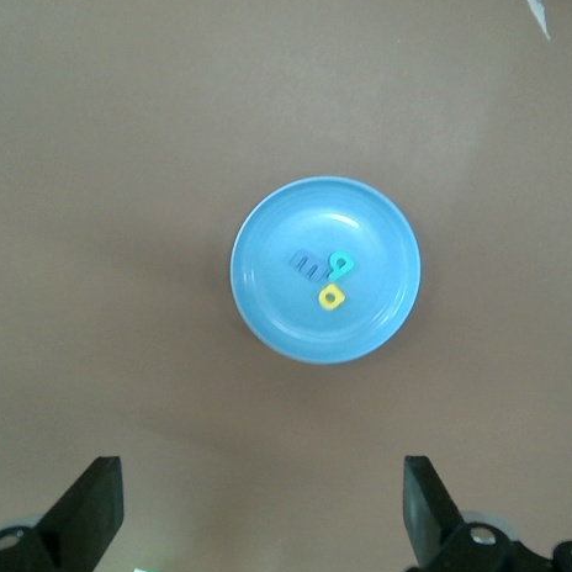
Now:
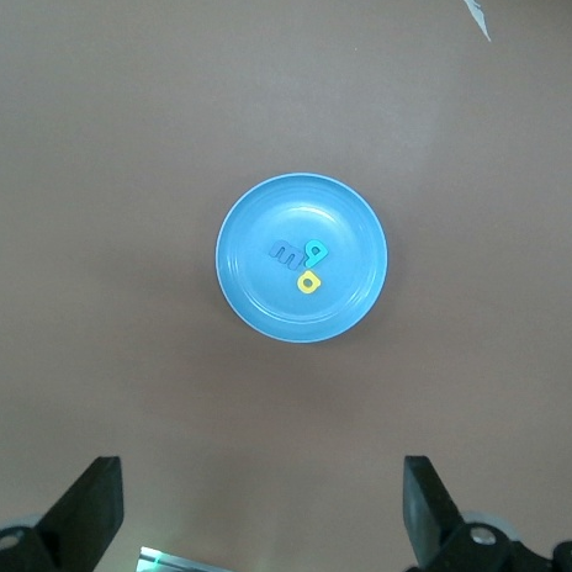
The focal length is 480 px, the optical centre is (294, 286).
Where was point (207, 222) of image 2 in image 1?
[223, 225]
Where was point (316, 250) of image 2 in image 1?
[341, 263]
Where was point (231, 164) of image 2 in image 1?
[252, 162]
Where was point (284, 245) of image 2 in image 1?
[306, 255]
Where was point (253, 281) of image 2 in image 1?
[270, 293]
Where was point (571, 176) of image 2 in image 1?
out of view
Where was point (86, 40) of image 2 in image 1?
[98, 15]
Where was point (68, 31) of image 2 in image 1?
[78, 4]
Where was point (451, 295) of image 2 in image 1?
[485, 317]
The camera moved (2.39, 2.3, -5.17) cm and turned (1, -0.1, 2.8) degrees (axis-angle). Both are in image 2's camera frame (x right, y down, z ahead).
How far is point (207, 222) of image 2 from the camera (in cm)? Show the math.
Same point in image 1: (223, 225)
Lens distortion: small
With the camera's turn undone = (223, 225) rotated by (-1, 0.1, -2.8) degrees = (221, 237)
Shift in y = 237 - 222 = 15 px
Pixels from centre = 237 - 286 = -49 px
Depth = (focal length × move down - pixels from centre × move ahead) / shift = (480 × 2.3 - (-49) × (-5.17)) / 15 = (1104 - 253.33) / 15 = 850.67 / 15 = 56.7 cm
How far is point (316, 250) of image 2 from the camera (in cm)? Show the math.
Same point in image 1: (341, 263)
Lens distortion: small
With the camera's turn undone = (341, 263) rotated by (-1, 0.1, -2.8) degrees = (341, 269)
Shift in x = 341 - 316 = 25 px
Pixels from centre = 341 - 294 = 47 px
Depth = (focal length × move right - pixels from centre × move ahead) / shift = (480 × 2.39 - 47 × (-5.17)) / 25 = (1147.2 - (-242.99)) / 25 = 1390.19 / 25 = 55.6 cm
